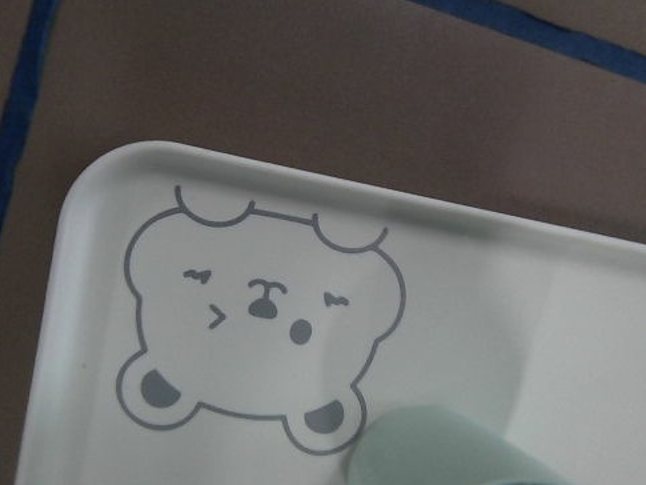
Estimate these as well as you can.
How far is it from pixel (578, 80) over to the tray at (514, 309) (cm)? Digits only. 8.9
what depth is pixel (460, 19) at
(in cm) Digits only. 22.4
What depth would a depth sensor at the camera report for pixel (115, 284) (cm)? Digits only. 21.5
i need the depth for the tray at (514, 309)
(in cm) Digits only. 23.8
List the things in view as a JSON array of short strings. ["white tray with a grey bear drawing", "pale green rounded object", "brown surface", "blue strips"]
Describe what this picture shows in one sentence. A white tray with rounded corners and an upside-down grey line drawing of a winking bear sits on a brown surface marked with blue strips, with a pale green rounded object at the bottom edge of the view.
